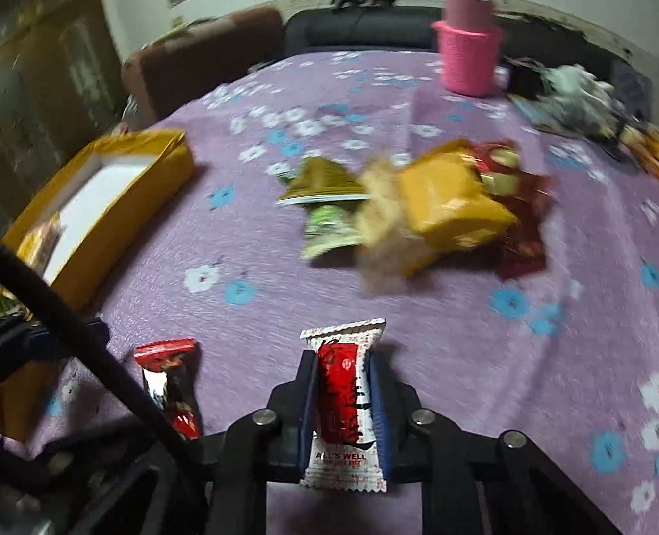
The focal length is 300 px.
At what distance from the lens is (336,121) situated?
10.47 inches

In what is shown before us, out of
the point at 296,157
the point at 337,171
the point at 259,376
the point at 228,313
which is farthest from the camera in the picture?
the point at 296,157

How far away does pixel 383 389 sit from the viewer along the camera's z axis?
91mm

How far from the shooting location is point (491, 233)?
13.6 cm

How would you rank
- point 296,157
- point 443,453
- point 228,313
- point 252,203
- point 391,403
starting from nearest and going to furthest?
point 443,453 < point 391,403 < point 228,313 < point 252,203 < point 296,157

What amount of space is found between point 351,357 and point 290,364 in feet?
0.118

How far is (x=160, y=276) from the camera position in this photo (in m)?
0.186

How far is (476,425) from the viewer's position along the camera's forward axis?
0.340 ft

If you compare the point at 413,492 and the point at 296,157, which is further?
the point at 296,157

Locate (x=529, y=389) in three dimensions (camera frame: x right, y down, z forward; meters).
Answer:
(0.090, 0.055, 0.107)

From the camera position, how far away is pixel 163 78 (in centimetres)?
96.5

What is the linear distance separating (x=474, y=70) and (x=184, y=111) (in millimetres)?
422

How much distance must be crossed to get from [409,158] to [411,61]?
0.359 metres

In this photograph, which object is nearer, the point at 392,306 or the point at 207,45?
the point at 392,306

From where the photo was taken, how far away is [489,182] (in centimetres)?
14.6

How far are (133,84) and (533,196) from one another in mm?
1460

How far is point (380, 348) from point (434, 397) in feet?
0.111

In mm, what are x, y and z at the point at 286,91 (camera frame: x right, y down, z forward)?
(-66, -260, 391)

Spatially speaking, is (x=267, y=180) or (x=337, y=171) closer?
(x=337, y=171)

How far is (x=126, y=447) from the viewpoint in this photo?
0.227 feet

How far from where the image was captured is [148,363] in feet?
0.424

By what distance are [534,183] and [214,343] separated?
0.210 m

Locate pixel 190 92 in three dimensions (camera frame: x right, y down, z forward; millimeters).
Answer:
(-645, -811, 1118)
